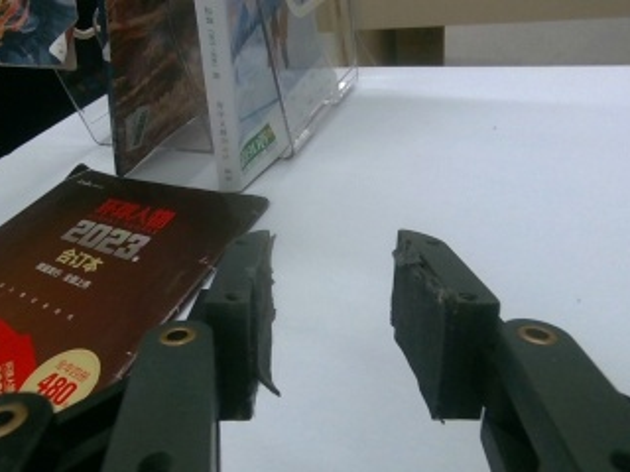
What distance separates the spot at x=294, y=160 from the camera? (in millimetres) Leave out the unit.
335

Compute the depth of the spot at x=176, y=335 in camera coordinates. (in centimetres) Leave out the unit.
7.2

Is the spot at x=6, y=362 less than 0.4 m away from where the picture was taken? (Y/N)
Y

